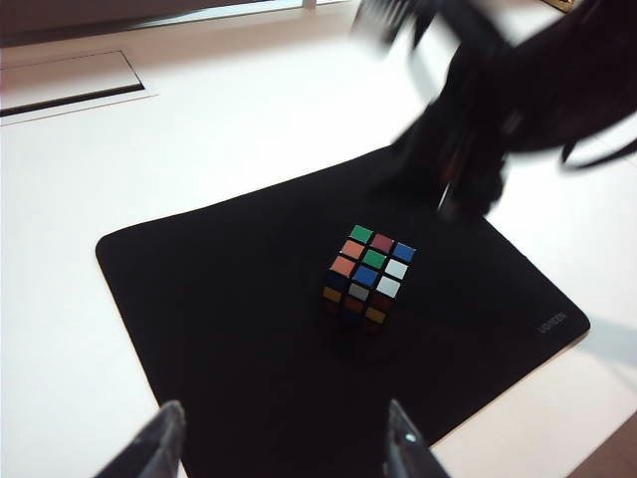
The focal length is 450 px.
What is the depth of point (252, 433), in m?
0.320
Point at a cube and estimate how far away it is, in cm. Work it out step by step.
Position in the image: (370, 266)
Endpoints: (345, 323), (383, 234)
Span in the image = sqrt((383 - 345)^2 + (323 - 234)^2) = 97 px
True span: about 8.2 cm
Distance from the camera = focal length * true span / span in the image = 450 * 8.2 / 97 = 38.0 cm
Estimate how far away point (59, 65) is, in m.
0.556
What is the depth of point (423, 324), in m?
0.397
